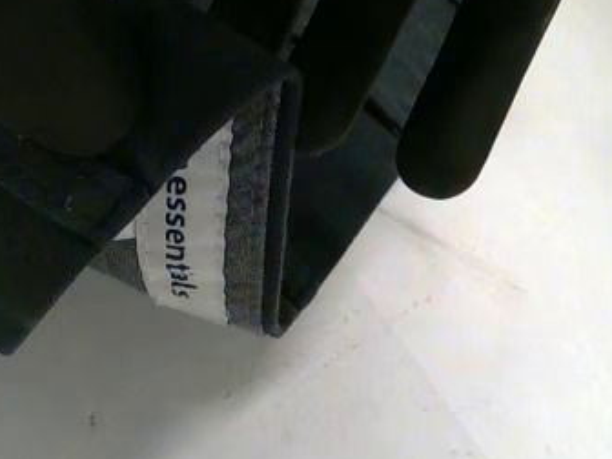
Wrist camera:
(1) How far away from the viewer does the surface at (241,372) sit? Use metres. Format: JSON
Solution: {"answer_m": 0.187}
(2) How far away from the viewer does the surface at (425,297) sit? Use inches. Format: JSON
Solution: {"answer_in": 9.7}
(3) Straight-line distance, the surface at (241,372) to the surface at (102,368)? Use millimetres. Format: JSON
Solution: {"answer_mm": 38}
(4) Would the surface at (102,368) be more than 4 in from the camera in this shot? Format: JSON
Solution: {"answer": true}
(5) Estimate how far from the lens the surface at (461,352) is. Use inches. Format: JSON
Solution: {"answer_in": 9.6}
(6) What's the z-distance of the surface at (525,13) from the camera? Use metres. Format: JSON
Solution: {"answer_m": 0.118}
